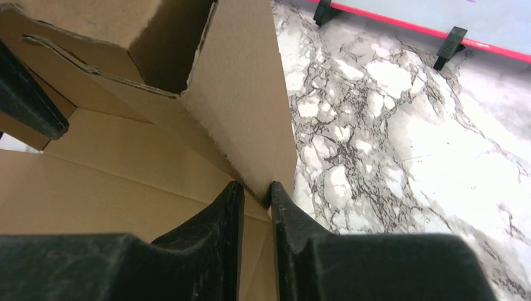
- Which side of the black clip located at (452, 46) would you tap to send it toward the middle of the picture, left or right?
[a] right
[b] left
- a
- On a centred gripper, which side is a bumper pad against the black clip least needed, right or left?
[a] left
[b] right
- a
